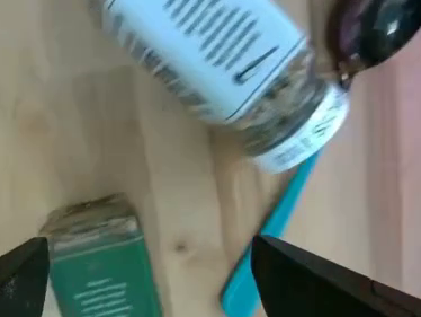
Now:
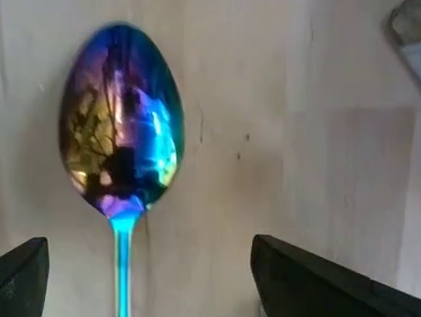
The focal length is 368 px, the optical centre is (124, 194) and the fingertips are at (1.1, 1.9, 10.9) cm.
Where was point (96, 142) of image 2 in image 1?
out of view
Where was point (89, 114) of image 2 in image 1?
out of view
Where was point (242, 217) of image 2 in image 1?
[26, 156]
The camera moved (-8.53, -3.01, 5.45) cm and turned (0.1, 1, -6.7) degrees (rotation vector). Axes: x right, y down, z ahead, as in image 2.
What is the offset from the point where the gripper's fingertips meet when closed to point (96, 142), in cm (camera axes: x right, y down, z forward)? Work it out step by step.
Same point in image 1: out of view, so can't triangulate
Depth ≈ 9.3 cm
Right of the camera = (x - centre x) · depth / focal length = (96 - 124) · 9.3 / 368 = -0.7 cm
Down from the camera = (y - centre y) · depth / focal length = (142 - 194) · 9.3 / 368 = -1.3 cm
Offset = (right, down, depth) - fingertips = (-0.7, -1.3, 9.3) - (1.1, 1.9, 10.9) = (-1.8, -3.2, -1.6) cm
Between the fingers? no
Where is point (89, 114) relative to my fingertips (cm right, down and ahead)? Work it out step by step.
Same point in image 1: out of view, so can't triangulate
Depth ≈ 9.3 cm
Right of the camera = (x - centre x) · depth / focal length = (89 - 124) · 9.3 / 368 = -0.9 cm
Down from the camera = (y - centre y) · depth / focal length = (114 - 194) · 9.3 / 368 = -2.0 cm
Offset = (right, down, depth) - fingertips = (-0.9, -2.0, 9.3) - (1.1, 1.9, 10.9) = (-2.0, -3.9, -1.6) cm
Between the fingers? no
